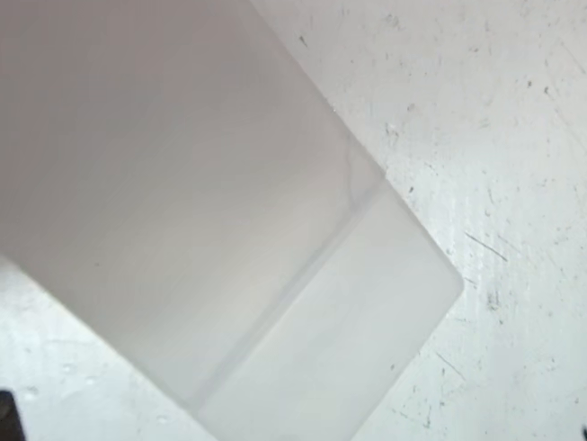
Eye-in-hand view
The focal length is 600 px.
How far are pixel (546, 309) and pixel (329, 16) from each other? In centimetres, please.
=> Just about 13 cm.
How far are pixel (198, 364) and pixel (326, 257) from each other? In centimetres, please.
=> Just about 4 cm.
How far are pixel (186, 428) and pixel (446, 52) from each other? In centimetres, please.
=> Just about 12 cm.
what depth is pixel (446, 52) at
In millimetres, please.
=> The depth is 178 mm.
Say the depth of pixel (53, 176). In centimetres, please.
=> Somewhere near 14 cm.
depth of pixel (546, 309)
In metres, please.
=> About 0.22 m from the camera.
